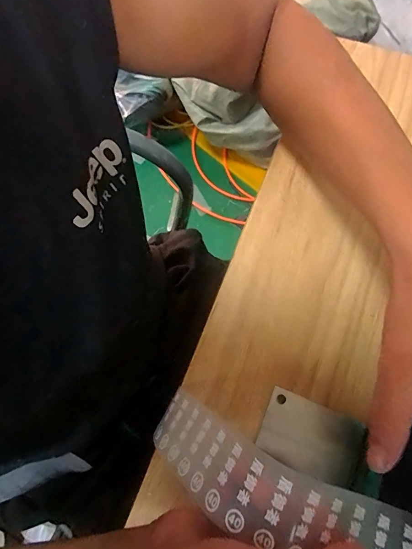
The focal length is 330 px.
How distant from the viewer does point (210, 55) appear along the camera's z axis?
0.775 feet

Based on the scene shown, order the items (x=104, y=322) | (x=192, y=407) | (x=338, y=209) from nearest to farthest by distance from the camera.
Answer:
(x=192, y=407), (x=338, y=209), (x=104, y=322)

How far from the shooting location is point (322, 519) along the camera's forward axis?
159 millimetres

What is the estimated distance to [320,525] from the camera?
0.520 ft

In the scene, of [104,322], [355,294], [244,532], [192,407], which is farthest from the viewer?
[104,322]

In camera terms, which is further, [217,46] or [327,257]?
[327,257]

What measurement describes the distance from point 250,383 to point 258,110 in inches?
36.29

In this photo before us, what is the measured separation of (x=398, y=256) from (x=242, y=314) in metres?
0.129

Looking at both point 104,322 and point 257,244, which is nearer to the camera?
point 257,244

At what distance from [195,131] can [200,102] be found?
0.486ft

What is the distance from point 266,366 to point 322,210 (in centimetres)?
14.7

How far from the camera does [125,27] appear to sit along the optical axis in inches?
8.38

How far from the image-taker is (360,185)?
20.8 cm

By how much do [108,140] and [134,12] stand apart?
0.244ft

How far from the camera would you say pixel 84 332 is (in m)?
0.364

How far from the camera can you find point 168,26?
0.221m

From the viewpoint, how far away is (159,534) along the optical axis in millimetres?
170

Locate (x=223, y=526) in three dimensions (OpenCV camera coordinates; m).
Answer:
(0.009, 0.129, 0.164)

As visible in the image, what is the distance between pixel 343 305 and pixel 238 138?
912mm

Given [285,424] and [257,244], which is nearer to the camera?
[285,424]

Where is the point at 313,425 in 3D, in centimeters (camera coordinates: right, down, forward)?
(7.9, 11.1, 23.6)

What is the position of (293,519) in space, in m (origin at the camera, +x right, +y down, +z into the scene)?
(0.043, 0.120, 0.155)

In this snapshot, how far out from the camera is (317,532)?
158 millimetres
